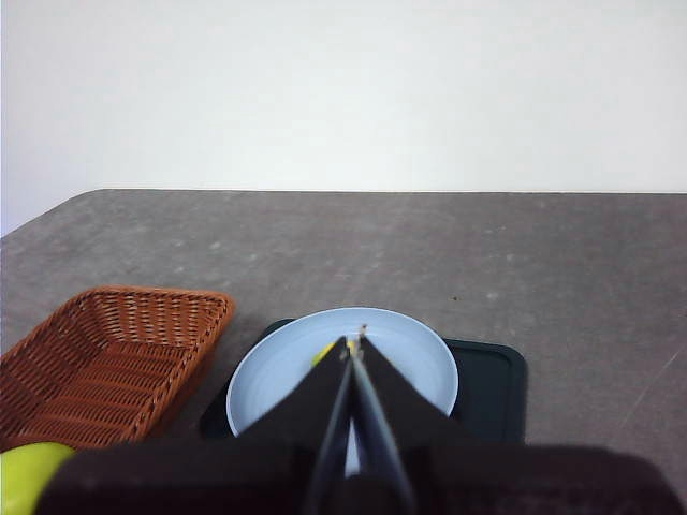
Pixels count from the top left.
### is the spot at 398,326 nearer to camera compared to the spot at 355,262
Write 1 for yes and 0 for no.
1

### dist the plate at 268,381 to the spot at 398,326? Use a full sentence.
The spot at 398,326 lies at a distance from the plate at 268,381 of about 0.133 meters.

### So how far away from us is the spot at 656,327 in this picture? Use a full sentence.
In this image, the depth of the spot at 656,327 is roughly 0.462 meters.

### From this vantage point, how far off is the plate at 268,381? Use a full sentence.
The distance between the lens and the plate at 268,381 is 0.443 meters.

